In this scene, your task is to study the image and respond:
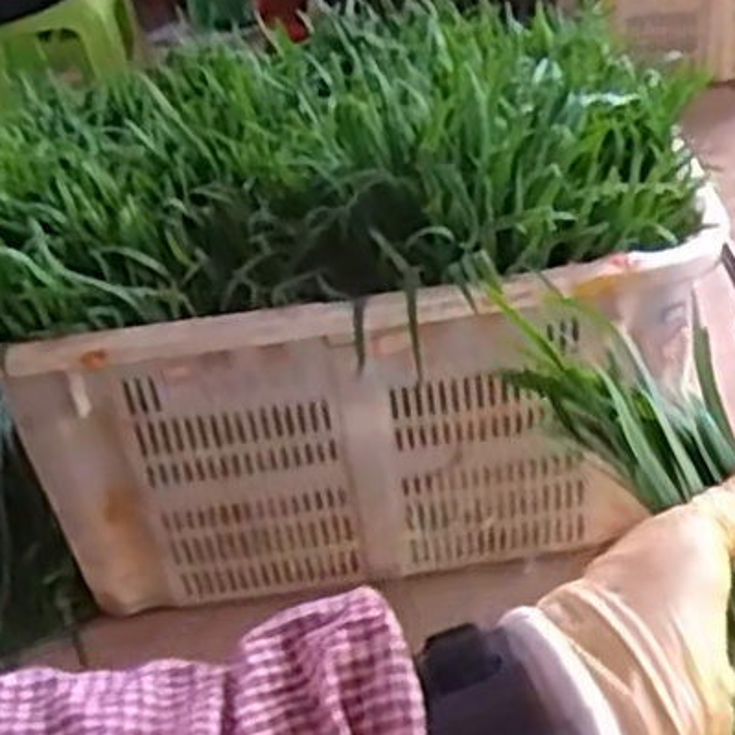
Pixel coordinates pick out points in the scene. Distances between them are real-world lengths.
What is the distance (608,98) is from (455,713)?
30.08 inches

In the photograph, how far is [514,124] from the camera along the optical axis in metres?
0.967

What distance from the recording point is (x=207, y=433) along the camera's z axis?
3.473 ft

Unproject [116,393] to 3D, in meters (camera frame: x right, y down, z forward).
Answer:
(-0.212, 0.020, 1.027)

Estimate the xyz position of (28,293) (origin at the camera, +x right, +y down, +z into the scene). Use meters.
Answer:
(-0.275, -0.061, 0.978)

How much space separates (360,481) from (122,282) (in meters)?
0.284

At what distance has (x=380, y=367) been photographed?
40.36 inches

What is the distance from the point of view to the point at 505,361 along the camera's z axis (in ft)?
3.363

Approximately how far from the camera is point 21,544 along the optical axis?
126.1cm

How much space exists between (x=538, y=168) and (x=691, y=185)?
150 millimetres

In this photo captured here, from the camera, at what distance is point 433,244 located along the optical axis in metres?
0.957

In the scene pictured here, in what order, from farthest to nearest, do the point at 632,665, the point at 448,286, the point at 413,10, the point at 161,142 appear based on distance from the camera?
1. the point at 413,10
2. the point at 161,142
3. the point at 448,286
4. the point at 632,665

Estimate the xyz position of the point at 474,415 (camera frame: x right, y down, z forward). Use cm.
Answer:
(9.5, 4.2, 106.5)

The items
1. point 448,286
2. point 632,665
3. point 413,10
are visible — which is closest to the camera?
point 632,665

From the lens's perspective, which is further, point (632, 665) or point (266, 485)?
point (266, 485)

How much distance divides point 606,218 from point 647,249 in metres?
0.044

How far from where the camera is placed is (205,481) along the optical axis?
109.0cm

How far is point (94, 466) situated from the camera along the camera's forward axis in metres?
1.086

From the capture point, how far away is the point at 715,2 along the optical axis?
1840 mm

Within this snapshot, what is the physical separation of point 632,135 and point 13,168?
1.826 feet

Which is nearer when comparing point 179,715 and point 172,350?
point 179,715

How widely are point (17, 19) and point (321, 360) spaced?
122.0 centimetres

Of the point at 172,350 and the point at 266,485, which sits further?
the point at 266,485
